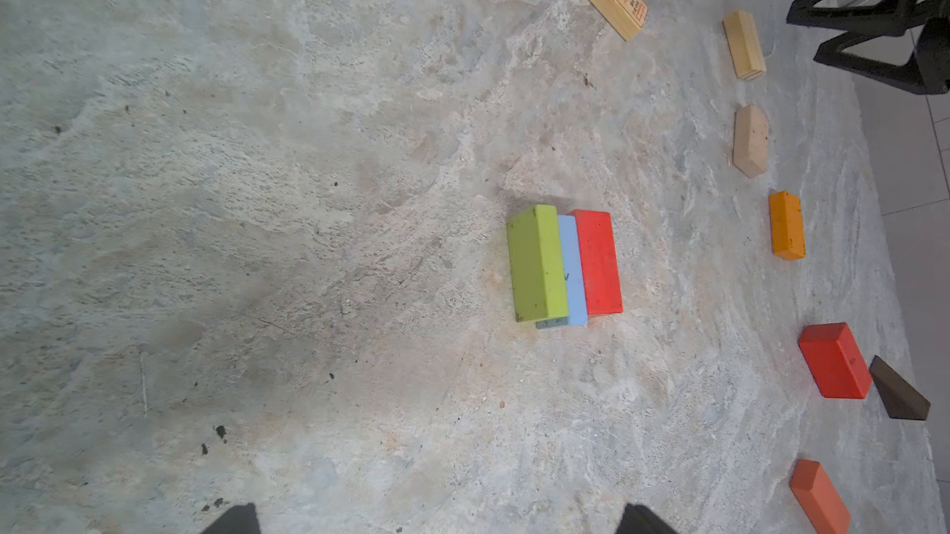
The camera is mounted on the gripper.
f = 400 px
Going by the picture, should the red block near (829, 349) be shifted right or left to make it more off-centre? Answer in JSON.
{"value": "right"}
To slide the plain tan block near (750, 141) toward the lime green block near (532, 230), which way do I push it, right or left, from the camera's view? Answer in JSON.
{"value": "left"}
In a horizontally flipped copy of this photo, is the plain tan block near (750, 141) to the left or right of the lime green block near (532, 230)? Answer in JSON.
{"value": "left"}
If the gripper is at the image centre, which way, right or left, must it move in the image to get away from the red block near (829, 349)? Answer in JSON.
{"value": "left"}
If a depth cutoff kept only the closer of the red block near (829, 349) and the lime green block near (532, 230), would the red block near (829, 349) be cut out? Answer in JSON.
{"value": "yes"}
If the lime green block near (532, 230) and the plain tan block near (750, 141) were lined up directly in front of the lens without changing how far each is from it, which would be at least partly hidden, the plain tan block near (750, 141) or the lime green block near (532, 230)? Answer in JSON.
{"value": "the plain tan block"}
